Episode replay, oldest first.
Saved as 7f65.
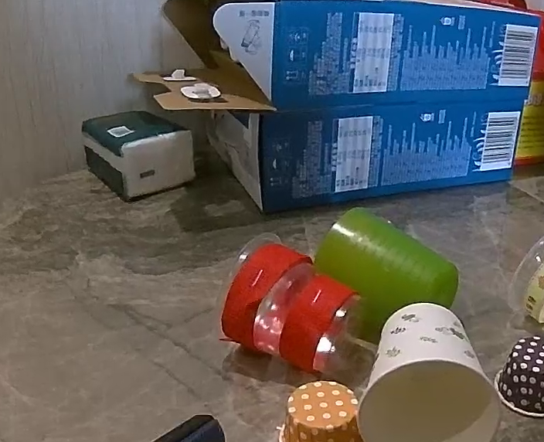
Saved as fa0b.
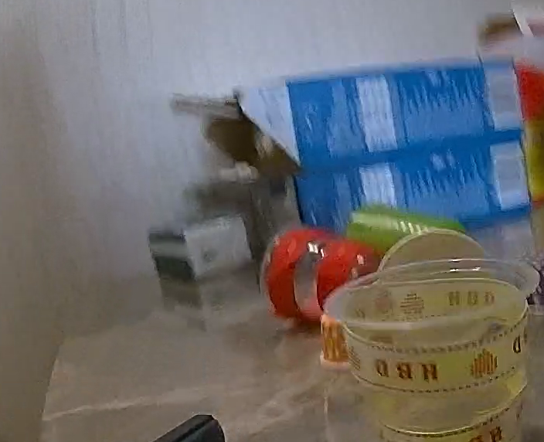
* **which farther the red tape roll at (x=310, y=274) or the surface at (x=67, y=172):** The surface at (x=67, y=172).
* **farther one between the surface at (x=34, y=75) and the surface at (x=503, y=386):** The surface at (x=34, y=75).
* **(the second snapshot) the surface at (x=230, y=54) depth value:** 859 mm.
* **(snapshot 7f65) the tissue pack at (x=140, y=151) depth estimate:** 598 mm.
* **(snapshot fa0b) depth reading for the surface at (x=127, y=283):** 807 mm.
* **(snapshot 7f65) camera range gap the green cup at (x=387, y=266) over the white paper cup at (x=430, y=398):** 102 mm.
